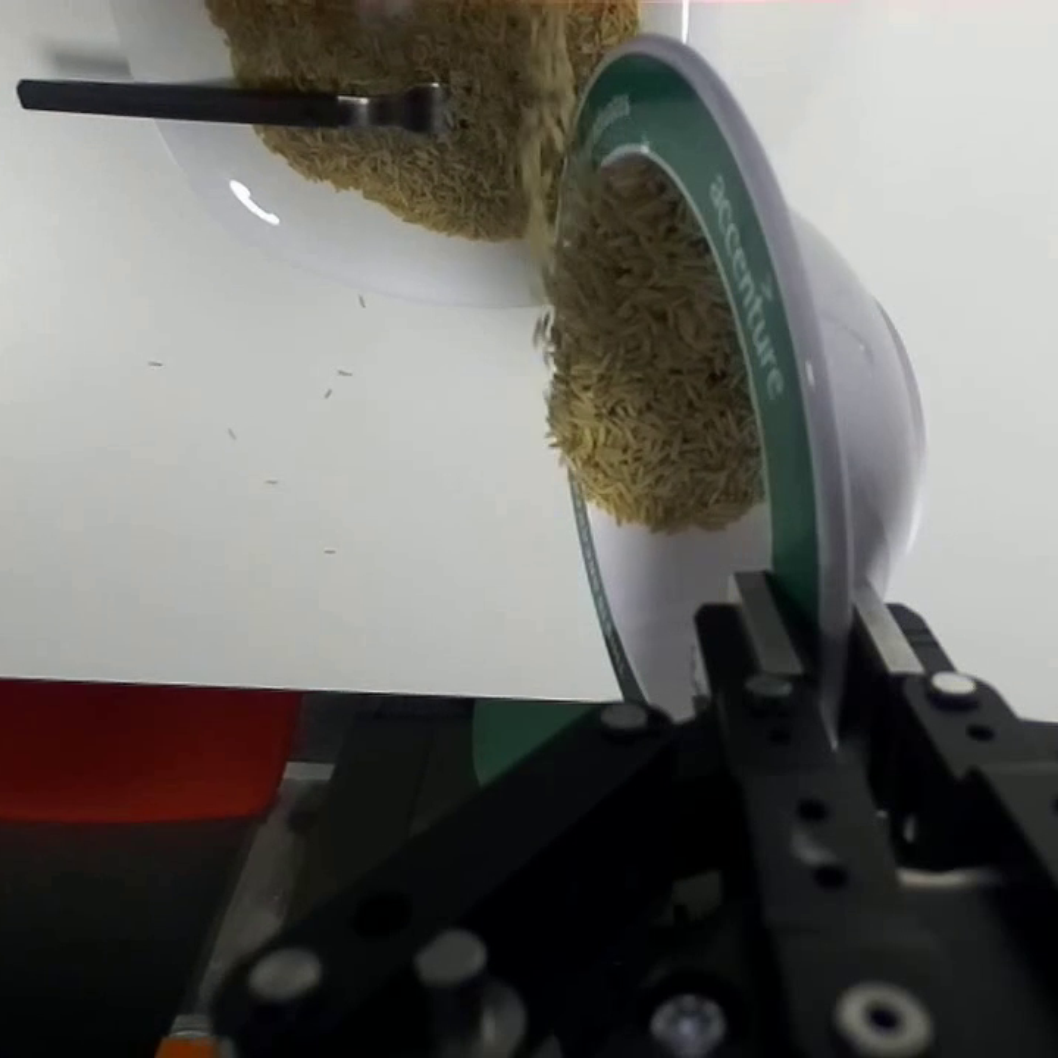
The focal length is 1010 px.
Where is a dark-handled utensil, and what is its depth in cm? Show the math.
Position in the image: (412, 108)
Edge pixels: (22, 104), (447, 109)
Span in pixels = sqrt((447 - 22)^2 + (109 - 104)^2) = 425 px
True span ≈ 15.6 cm
Depth = focal length * true span / span in pixels = 1010 * 15.6 / 425 = 37.1 cm
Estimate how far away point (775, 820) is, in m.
0.095
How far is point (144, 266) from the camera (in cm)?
48.9
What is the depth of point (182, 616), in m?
0.718
